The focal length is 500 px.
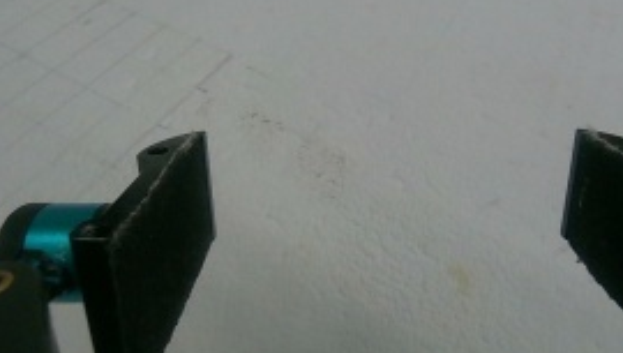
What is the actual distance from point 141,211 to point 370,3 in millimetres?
197

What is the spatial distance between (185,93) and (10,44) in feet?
0.28

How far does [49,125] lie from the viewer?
0.19 metres

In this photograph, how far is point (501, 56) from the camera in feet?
0.72

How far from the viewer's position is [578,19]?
23.7cm

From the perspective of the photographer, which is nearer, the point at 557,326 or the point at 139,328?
the point at 139,328

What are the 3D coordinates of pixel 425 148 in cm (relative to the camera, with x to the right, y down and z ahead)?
(4.4, -1.1, 18.8)

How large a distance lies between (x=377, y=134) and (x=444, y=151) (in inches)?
1.03

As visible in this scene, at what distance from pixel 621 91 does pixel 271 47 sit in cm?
15.4

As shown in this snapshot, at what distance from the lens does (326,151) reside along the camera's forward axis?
0.615ft

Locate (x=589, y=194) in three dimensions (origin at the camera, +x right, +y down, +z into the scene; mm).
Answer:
(52, 3, 91)

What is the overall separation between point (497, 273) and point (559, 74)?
106mm

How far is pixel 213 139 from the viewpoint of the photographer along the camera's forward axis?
19.0cm

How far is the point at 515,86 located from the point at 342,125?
7.9 cm

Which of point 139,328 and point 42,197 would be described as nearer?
point 139,328

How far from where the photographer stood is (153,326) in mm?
79

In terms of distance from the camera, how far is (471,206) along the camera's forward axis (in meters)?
0.17

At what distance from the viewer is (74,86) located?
20.6cm

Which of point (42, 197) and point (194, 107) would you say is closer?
point (42, 197)

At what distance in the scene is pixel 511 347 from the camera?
0.14 m

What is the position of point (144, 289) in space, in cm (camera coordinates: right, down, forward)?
(-2.5, 1.7, 7.6)

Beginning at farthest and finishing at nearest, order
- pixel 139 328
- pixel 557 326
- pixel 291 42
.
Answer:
pixel 291 42
pixel 557 326
pixel 139 328

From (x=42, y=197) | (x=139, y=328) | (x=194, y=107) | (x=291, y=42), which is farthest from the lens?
(x=291, y=42)
